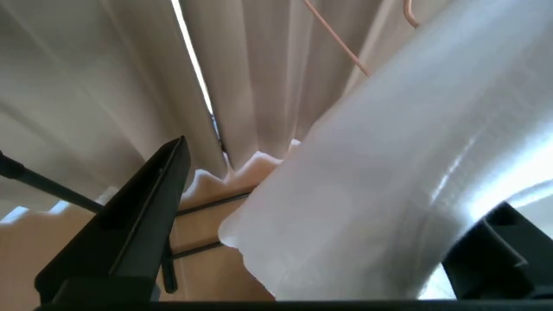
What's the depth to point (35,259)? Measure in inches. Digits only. 42
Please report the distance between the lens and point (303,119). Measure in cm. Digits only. 105
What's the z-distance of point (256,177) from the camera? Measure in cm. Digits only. 124
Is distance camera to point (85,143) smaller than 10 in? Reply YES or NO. NO
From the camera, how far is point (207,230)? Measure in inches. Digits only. 45
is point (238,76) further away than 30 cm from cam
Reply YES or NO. YES
